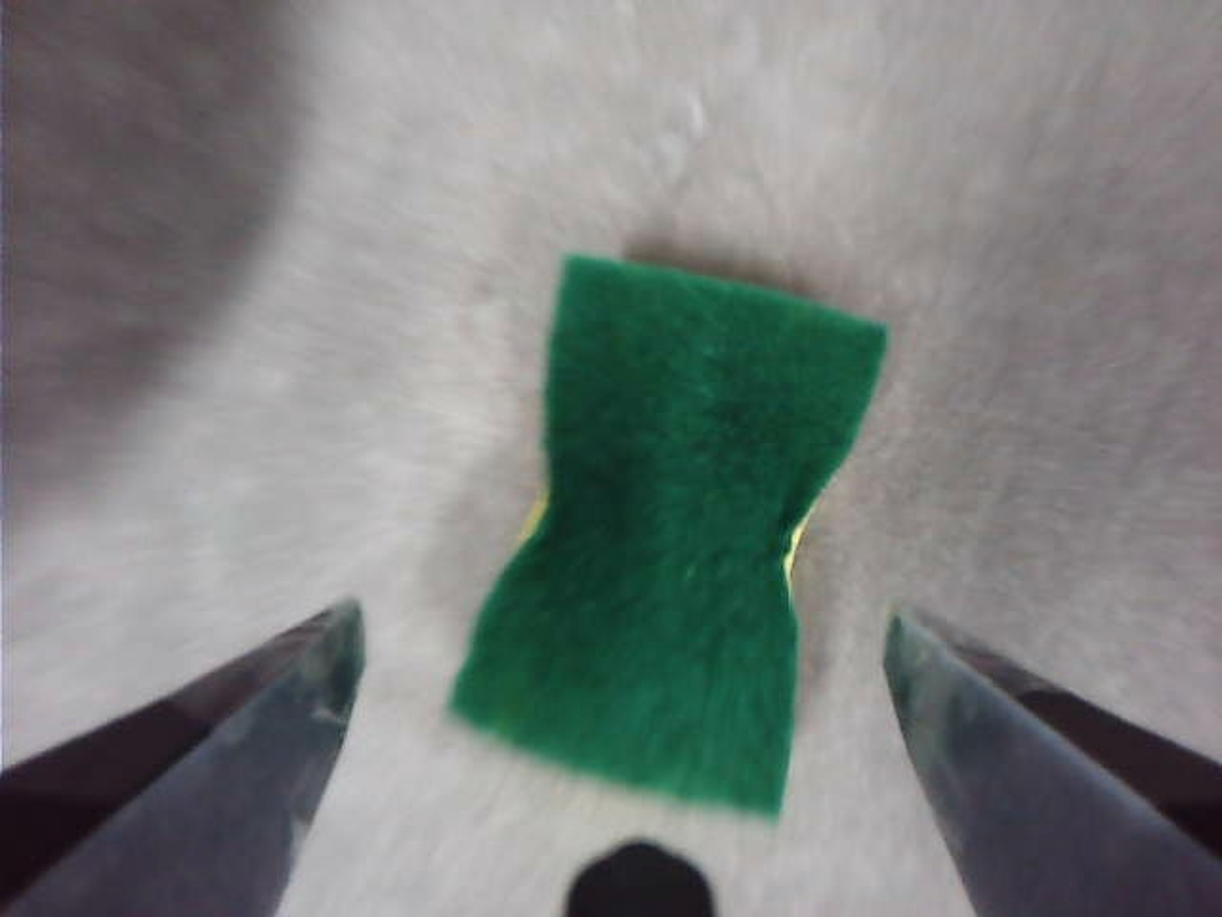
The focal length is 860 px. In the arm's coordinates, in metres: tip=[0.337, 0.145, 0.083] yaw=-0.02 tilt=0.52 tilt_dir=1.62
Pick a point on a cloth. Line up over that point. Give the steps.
Cloth: at (680, 528)
Where the gripper would land: (630, 615)
Offset right in the picture ≈ 0.010 m
Offset up in the picture ≈ 0.017 m
Picture right, in the arm's axes = (cos(yaw), sin(yaw)) = (cos(-0.02), sin(-0.02)) = (1.000, -0.020)
Picture up, in the arm's axes = (-sin(yaw), cos(yaw)) = (0.020, 1.000)
Move = offset right · picture right + offset up · picture up = 0.010 · (1.000, -0.020) + 0.017 · (0.020, 1.000) = (0.010, 0.017) m
Target = tip + move = (0.337, 0.145) + (0.010, 0.017) = (0.347, 0.162) m
Length of the move = √(0.010² + 0.017²) = 0.01972 m
Already lined up (within 0.02 m)? 0.01972 < 0.02, so yes
